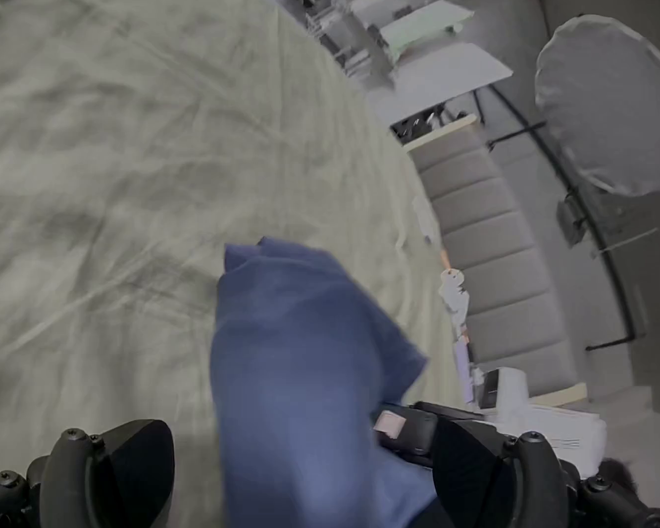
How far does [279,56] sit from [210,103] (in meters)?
0.25

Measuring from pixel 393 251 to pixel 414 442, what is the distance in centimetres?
28.3

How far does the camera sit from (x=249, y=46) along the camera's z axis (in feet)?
0.87

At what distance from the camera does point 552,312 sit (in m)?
0.73

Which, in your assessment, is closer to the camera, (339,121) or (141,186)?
(141,186)

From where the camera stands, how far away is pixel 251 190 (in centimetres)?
17.6

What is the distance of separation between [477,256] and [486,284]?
0.339ft

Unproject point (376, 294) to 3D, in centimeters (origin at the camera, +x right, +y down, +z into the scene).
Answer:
(5.0, 3.3, 29.8)

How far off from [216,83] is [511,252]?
0.99 m

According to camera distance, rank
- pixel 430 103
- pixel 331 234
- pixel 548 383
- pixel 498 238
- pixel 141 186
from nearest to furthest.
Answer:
pixel 141 186 → pixel 331 234 → pixel 548 383 → pixel 498 238 → pixel 430 103

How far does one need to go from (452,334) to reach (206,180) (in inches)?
26.85

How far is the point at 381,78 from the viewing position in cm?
314.2

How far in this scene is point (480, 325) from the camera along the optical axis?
33.54 inches

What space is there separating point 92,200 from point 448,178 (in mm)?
1193

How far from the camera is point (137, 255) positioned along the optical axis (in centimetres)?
9.6

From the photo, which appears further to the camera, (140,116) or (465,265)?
(465,265)

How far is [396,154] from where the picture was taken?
88.1 centimetres

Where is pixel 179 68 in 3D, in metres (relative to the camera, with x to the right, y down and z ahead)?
(-0.102, -0.144, 0.152)

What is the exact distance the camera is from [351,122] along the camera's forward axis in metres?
0.51

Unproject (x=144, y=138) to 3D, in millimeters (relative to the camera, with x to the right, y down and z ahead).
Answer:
(-92, -67, 115)

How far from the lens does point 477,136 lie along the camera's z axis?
106.0 centimetres

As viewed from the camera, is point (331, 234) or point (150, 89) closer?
point (150, 89)

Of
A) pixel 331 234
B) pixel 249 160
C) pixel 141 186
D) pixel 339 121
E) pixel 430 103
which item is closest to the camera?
pixel 141 186
